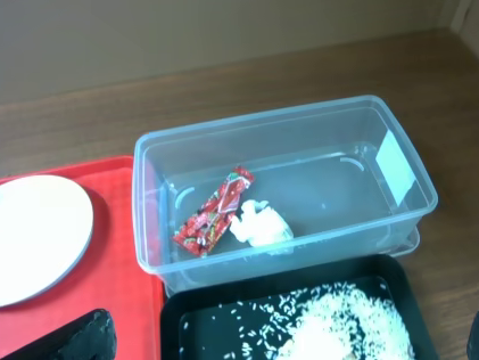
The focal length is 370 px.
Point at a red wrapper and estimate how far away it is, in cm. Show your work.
Pixel: (197, 237)
Edges: (186, 248), (251, 177)
Size in the image = √((251 − 186)² + (248 − 177)²) = 96 px
Physical size ≈ 12.7 cm
Distance = focal length × physical size / size in the image = 370 × 12.7 / 96 = 48.9 cm
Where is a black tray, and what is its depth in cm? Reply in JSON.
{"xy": [207, 340], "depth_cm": 40.3}
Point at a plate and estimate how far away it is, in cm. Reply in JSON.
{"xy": [15, 239], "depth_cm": 47.0}
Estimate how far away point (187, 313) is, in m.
0.414
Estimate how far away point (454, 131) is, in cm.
58.9
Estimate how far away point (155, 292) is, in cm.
43.3
